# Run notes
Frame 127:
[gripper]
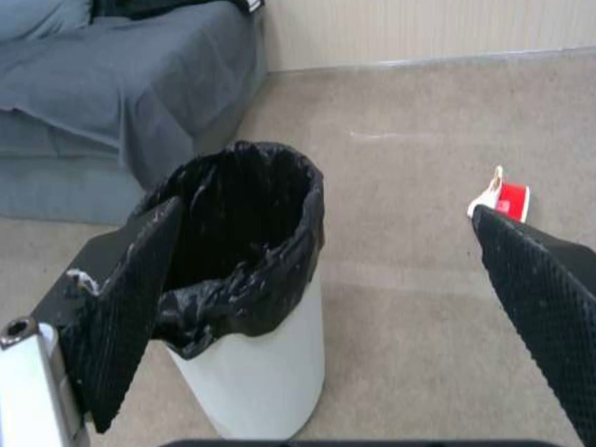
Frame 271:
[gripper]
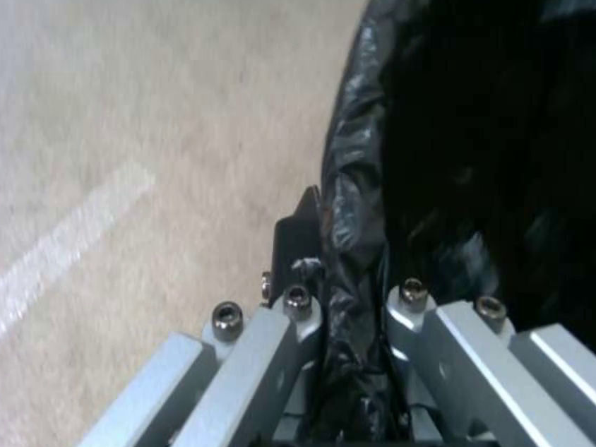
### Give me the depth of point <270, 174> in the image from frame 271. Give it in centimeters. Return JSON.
{"answer_cm": 41.5}

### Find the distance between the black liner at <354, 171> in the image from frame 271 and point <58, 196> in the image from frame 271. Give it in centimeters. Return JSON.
{"answer_cm": 40.0}

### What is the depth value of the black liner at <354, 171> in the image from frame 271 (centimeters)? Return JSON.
{"answer_cm": 11.1}

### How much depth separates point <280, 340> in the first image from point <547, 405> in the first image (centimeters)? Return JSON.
{"answer_cm": 9.5}

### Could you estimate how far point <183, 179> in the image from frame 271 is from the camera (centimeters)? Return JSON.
{"answer_cm": 40.5}

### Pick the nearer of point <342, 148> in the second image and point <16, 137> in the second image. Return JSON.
{"answer": "point <342, 148> in the second image"}

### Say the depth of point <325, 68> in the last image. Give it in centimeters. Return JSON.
{"answer_cm": 48.8}

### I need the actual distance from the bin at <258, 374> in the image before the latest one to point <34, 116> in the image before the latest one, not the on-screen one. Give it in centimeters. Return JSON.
{"answer_cm": 72.3}

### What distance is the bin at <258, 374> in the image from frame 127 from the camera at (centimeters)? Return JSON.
{"answer_cm": 38.6}

